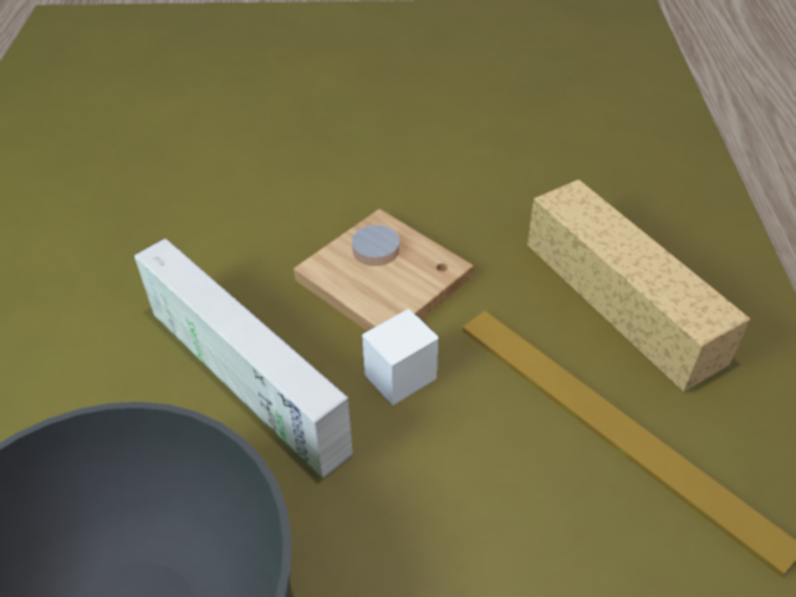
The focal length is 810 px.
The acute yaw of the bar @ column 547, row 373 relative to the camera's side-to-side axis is 48 degrees.
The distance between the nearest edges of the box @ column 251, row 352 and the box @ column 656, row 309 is 15.6 cm.
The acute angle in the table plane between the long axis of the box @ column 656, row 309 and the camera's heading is 31 degrees.
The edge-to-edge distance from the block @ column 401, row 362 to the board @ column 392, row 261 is 0.8 cm.
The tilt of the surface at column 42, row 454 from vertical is 14 degrees.
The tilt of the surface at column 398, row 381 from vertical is 0 degrees.
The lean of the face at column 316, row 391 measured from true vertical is 90 degrees.
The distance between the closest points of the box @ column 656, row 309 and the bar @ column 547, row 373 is 3.4 cm.
